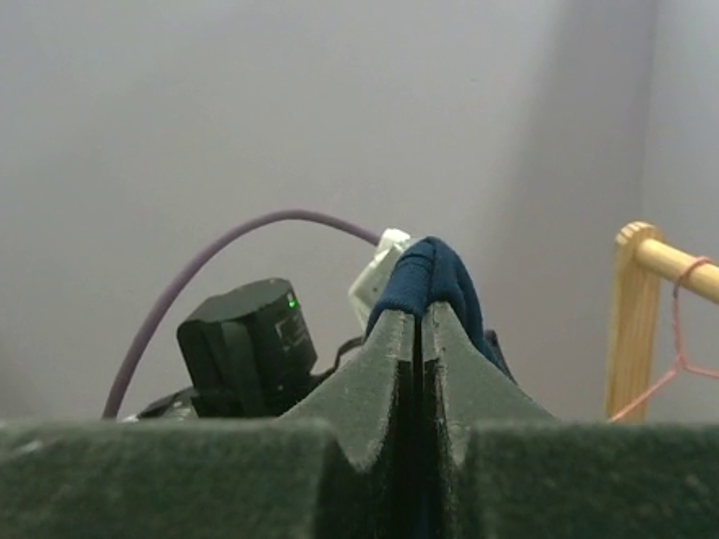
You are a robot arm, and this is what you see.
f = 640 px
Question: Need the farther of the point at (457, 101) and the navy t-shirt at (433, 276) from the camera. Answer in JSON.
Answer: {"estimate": "point at (457, 101)"}

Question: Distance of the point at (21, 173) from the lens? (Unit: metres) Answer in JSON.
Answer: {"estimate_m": 0.695}

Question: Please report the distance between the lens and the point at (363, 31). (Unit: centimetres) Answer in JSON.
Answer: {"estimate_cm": 75.4}

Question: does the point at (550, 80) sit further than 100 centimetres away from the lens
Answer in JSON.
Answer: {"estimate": false}

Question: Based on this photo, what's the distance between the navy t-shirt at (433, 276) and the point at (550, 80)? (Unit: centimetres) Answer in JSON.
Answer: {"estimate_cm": 79.2}

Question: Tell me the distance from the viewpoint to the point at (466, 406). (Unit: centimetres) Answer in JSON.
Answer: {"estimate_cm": 8.2}

